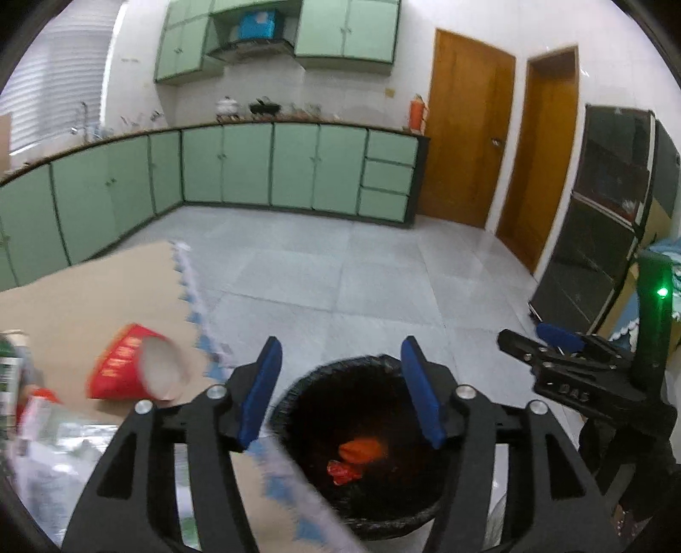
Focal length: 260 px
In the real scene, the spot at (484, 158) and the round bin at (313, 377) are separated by 2.59 meters, point to point.
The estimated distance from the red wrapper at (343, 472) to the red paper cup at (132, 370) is 0.47 meters.
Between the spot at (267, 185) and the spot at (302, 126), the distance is 0.55 meters.
